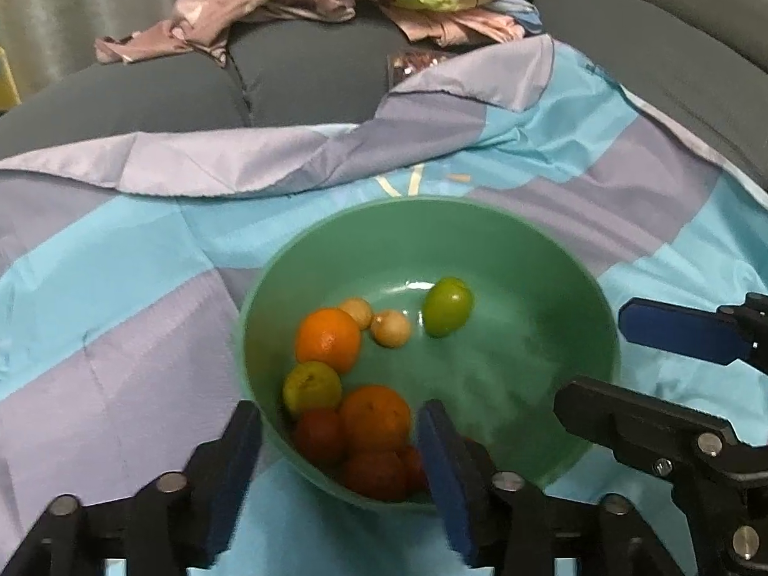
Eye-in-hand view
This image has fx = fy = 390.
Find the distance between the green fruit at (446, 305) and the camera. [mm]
The green fruit at (446, 305) sits 251 millimeters from the camera.

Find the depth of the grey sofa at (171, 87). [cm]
The grey sofa at (171, 87) sits 40.3 centimeters from the camera.

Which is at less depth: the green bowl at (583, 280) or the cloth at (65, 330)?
Looking at the green bowl at (583, 280) and the cloth at (65, 330), the camera sits closer to the green bowl.

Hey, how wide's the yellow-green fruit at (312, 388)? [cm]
The real width of the yellow-green fruit at (312, 388) is roughly 3.4 centimeters.

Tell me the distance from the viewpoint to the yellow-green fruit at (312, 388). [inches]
Along the camera's viewing axis, the yellow-green fruit at (312, 388) is 8.0 inches out.

